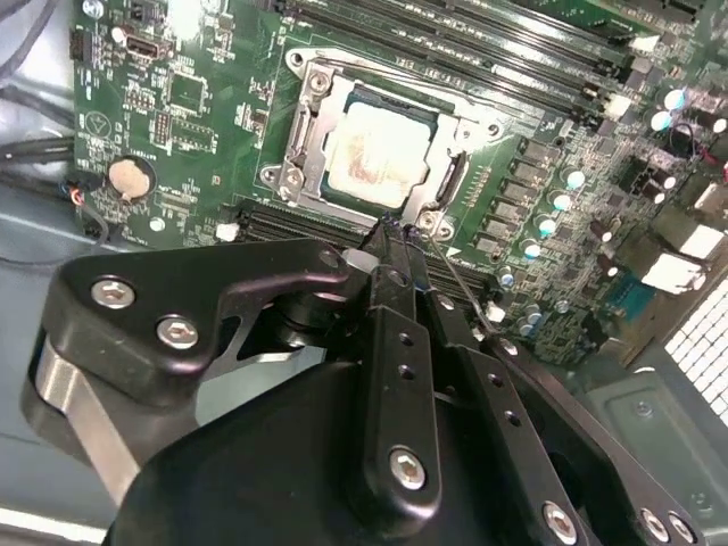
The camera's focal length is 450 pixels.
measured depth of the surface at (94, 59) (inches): 7.9
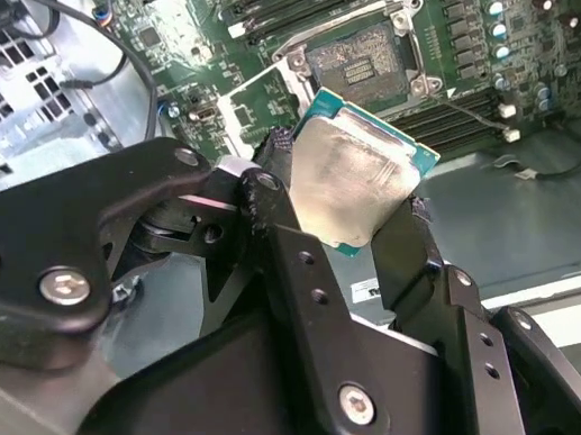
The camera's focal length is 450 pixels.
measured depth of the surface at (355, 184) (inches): 5.7
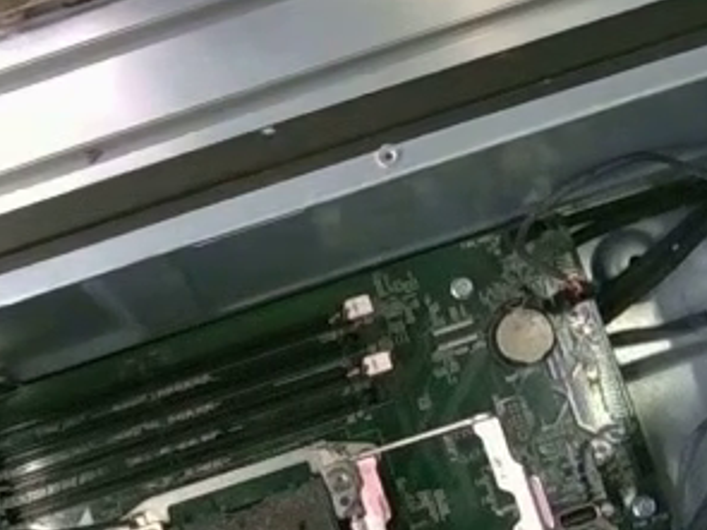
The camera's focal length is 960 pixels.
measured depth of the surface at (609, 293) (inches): 14.4
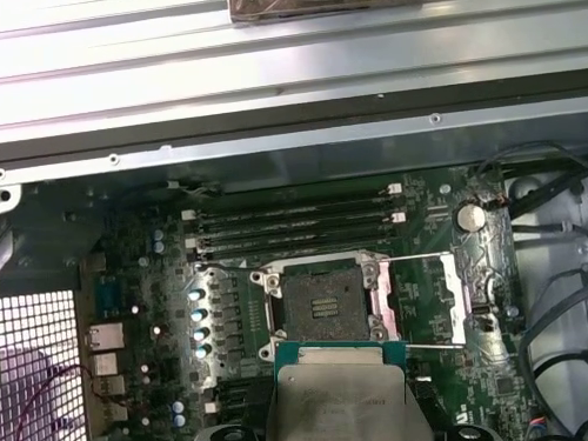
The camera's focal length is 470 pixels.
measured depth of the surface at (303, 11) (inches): 14.7
